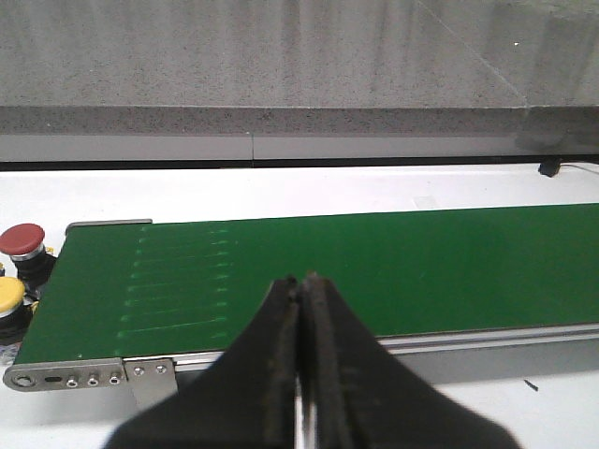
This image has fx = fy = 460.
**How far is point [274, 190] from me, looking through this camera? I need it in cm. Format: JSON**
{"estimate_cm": 60.5}

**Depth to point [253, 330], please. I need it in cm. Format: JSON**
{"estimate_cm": 9.0}

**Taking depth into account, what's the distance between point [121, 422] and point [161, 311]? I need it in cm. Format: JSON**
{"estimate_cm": 8.4}

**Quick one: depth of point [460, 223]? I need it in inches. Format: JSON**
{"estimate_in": 18.0}

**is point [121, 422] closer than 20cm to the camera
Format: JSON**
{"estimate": false}

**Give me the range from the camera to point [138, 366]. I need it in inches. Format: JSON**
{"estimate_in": 13.0}

